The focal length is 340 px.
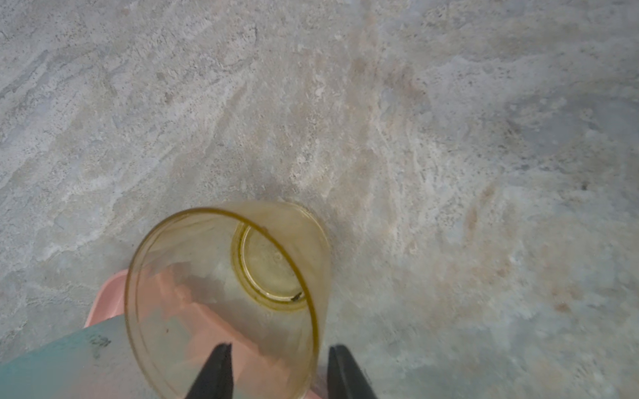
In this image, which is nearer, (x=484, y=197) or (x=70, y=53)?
(x=484, y=197)

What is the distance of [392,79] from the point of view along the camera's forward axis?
0.551ft

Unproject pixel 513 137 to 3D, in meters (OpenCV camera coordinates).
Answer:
(0.085, -0.027, 0.162)

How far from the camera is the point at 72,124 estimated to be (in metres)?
0.21

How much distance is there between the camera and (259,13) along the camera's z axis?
176 millimetres

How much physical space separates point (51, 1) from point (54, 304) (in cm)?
20.1

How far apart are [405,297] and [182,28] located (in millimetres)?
186

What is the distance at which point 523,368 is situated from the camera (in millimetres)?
175

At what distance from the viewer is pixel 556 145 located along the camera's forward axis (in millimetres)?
159

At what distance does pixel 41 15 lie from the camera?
0.21 meters

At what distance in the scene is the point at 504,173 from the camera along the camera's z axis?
0.16m

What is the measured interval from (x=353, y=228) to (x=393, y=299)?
0.126 ft

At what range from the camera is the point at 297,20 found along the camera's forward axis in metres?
0.17

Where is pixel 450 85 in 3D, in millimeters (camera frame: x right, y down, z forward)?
(59, -51, 163)

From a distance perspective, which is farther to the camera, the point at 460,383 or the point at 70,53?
the point at 70,53

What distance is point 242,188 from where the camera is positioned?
192mm

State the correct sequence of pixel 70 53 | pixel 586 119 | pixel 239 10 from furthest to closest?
pixel 70 53 → pixel 239 10 → pixel 586 119

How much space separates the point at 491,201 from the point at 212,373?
0.456ft

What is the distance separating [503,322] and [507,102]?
0.10m

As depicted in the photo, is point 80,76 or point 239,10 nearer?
point 239,10

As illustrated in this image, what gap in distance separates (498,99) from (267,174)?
0.382 feet

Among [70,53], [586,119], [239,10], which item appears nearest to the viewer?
[586,119]

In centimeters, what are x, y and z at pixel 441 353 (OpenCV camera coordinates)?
(5.8, 7.0, 18.1)
